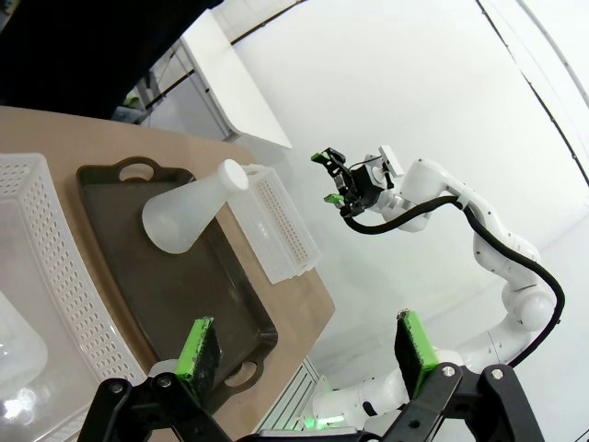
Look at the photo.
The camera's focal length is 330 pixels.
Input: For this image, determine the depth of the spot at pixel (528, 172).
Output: 129.8 centimeters.
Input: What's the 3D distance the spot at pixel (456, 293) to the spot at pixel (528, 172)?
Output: 70.5 centimeters.
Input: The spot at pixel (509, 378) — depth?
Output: 8.0 centimeters.
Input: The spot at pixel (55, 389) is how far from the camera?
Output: 25.1 centimeters.
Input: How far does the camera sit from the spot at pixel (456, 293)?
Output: 153.6 centimeters.
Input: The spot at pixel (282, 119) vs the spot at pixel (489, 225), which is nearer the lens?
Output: The spot at pixel (489, 225).
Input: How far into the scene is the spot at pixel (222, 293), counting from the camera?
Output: 58.0 centimeters.
